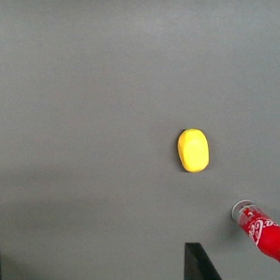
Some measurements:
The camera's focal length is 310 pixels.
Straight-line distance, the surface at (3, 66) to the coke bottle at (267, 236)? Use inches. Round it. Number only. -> 21
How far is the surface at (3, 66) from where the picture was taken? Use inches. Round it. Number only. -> 21
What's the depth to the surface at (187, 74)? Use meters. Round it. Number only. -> 0.57
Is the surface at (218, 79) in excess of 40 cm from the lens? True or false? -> true
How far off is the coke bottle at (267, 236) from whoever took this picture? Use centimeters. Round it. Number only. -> 51
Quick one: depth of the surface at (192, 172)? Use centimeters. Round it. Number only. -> 61
